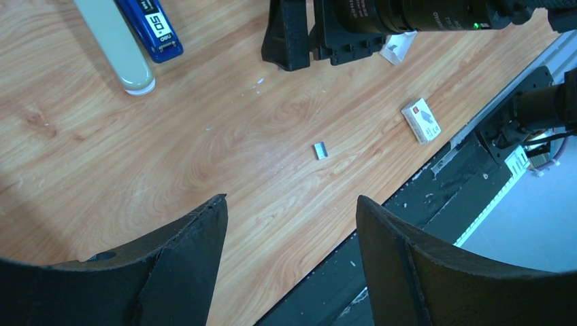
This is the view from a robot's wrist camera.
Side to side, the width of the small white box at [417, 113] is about three centimetres.
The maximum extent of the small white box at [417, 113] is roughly six centimetres.
